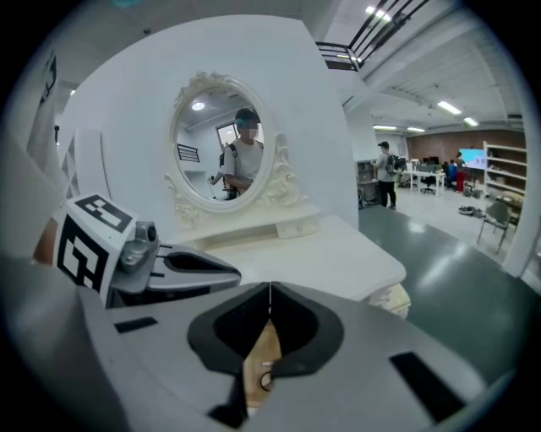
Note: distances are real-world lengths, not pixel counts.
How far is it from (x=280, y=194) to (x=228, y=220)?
0.28 metres

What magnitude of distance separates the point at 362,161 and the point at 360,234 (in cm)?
365.1

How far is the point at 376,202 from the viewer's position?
2.89 meters

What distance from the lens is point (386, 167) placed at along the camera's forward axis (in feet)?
7.46

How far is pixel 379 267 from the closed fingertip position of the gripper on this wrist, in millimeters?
308

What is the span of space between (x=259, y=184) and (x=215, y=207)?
24.5cm

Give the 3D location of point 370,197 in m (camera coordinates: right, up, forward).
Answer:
(2.847, 0.599, 3.121)

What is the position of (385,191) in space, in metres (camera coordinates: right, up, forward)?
(2.795, 0.639, 2.514)

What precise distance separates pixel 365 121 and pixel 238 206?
14.044 feet

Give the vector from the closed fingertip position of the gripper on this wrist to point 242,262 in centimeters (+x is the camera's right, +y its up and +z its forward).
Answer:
(-9.5, -10.3, 31.4)

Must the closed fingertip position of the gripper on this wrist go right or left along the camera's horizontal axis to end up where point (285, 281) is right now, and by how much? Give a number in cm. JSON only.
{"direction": "right", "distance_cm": 4.1}

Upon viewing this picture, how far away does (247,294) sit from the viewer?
3.24 inches

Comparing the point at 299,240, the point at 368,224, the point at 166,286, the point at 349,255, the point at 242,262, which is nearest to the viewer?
the point at 166,286

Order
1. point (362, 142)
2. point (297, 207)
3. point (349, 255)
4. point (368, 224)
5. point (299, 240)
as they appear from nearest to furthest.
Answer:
point (349, 255)
point (299, 240)
point (297, 207)
point (368, 224)
point (362, 142)

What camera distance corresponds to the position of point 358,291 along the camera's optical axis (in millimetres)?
210

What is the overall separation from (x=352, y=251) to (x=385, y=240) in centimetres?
180.7

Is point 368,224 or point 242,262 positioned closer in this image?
point 242,262

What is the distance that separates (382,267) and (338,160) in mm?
523

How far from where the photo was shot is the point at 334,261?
12.44 inches

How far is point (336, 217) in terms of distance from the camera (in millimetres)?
586

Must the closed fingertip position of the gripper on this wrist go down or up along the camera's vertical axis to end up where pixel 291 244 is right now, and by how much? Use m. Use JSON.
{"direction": "down", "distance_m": 0.045}

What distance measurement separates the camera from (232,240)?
2.037 feet

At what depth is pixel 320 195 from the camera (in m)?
0.60

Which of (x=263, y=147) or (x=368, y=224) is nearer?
(x=263, y=147)

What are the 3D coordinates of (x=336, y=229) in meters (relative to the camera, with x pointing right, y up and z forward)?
(0.261, -0.046, 0.479)

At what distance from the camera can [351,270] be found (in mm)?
269
